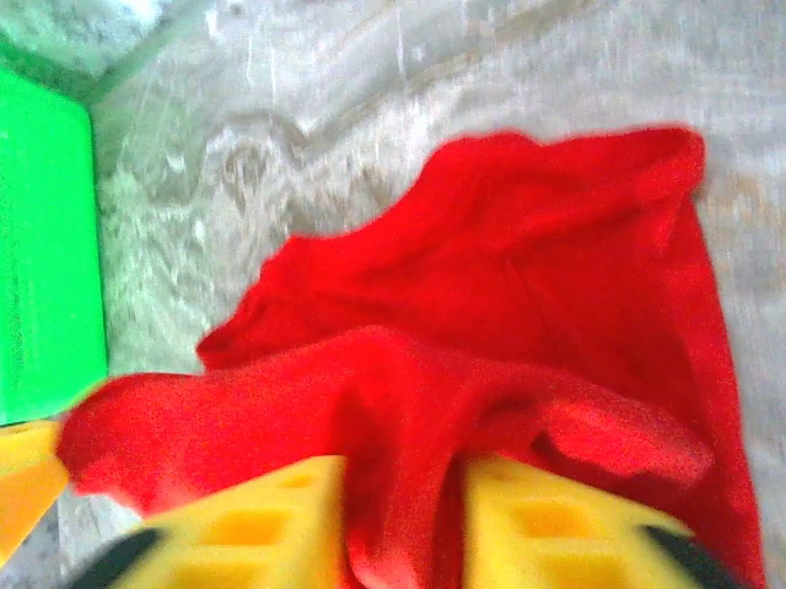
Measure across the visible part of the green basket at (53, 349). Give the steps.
True size ~ 30.5 cm
Edge pixels: (53, 92), (53, 414)
Apparent size = 414 - 92 = 322 px
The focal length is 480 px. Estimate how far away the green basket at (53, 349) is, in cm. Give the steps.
Distance from the camera = focal length * true size / apparent size = 480 * 30.5 / 322 = 45.5 cm
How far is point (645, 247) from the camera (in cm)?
18.2
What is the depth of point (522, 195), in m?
0.213
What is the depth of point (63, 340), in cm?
43.9
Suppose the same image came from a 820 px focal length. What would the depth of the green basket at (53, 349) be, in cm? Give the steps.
Distance from the camera = focal length * true size / apparent size = 820 * 30.5 / 322 = 77.7 cm
